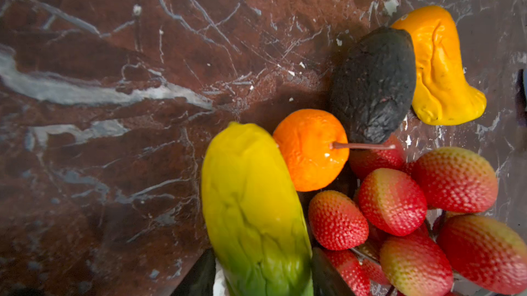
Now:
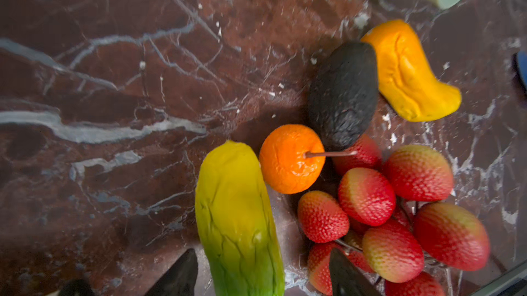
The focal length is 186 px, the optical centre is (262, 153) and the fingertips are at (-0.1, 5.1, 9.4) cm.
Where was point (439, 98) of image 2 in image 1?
[466, 101]
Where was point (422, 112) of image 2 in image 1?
[444, 115]
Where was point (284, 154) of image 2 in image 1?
[309, 142]
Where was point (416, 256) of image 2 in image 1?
[447, 274]
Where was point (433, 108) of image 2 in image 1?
[458, 112]
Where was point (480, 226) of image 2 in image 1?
[526, 246]
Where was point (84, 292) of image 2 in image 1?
out of view
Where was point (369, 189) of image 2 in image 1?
[401, 193]
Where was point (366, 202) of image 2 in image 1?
[397, 209]
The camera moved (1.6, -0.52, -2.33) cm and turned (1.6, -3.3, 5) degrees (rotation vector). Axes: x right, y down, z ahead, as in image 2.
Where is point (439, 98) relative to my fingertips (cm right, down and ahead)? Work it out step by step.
In image 1: (466, 101)
Lens distortion: small
Without the rotation = (466, 101) rotated by (-1.6, 3.3, -5) degrees = (484, 84)
Parallax in x = 484 - 439 = 45 px
Pixels from centre = 484 - 262 = 222 px
Depth = (focal length * move right - pixels from centre * move ahead) / parallax = (186 * 1.6 - 222 * (-2.33)) / 45 = (297.6 - (-517.26)) / 45 = 814.86 / 45 = 18.1 cm
Right of the camera ≈ 17.3 cm
Down from the camera ≈ -5.0 cm
From the fingertips = (right, down, depth) - fingertips = (17.3, -5.0, 18.1) - (-0.1, 5.1, 9.4) = (17.4, -10.1, 8.7) cm
If I closed now, would that point be between the fingertips? no
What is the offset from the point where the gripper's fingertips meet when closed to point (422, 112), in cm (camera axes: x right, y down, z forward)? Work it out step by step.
In image 1: (444, 115)
Lens distortion: small
Without the rotation = (444, 115) rotated by (-1.6, 3.3, -5) degrees = (461, 101)
Parallax in x = 461 - 422 = 39 px
Pixels from centre = 461 - 262 = 199 px
Depth = (focal length * move right - pixels from centre * move ahead) / parallax = (186 * 1.6 - 199 * (-2.33)) / 39 = (297.6 - (-463.67)) / 39 = 761.27 / 39 = 19.5 cm
Right of the camera ≈ 16.8 cm
Down from the camera ≈ -4.1 cm
From the fingertips = (right, down, depth) - fingertips = (16.8, -4.1, 19.5) - (-0.1, 5.1, 9.4) = (16.9, -9.2, 10.1) cm
If I closed now, would that point be between the fingertips? no
